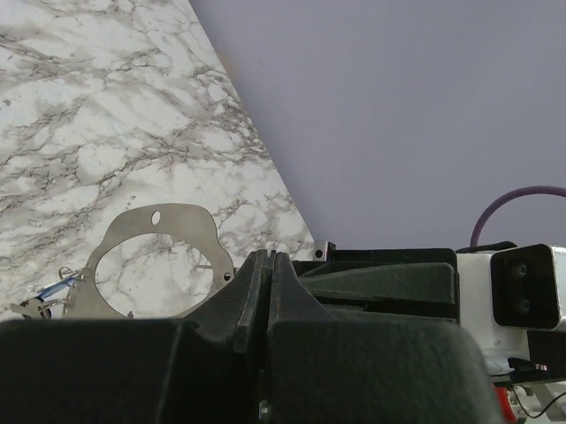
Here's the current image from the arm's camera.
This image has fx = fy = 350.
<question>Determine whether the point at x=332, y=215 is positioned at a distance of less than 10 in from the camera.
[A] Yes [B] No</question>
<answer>[B]</answer>
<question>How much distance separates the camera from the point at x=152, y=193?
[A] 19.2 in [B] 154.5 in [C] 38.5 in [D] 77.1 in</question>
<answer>[A]</answer>
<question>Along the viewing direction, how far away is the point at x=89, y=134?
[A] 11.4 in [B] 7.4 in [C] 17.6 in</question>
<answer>[C]</answer>
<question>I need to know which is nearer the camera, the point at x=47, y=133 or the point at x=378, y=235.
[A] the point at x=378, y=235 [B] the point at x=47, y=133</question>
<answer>[B]</answer>
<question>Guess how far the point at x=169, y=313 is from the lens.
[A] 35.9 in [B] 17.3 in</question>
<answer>[B]</answer>
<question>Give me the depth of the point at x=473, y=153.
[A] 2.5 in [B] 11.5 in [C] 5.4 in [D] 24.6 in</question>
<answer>[D]</answer>
